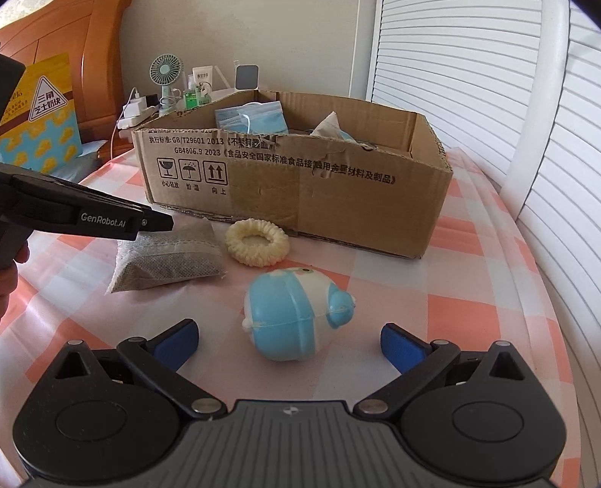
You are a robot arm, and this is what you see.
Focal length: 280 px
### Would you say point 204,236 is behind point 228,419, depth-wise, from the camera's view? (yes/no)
Yes

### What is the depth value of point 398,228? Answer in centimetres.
Roughly 18.4 cm

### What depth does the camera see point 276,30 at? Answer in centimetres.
Roughly 74.9 cm

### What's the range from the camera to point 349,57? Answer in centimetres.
Roughly 83.3 cm

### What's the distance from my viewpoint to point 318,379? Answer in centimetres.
Roughly 12.8 cm

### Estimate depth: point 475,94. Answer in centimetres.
Roughly 39.0 cm

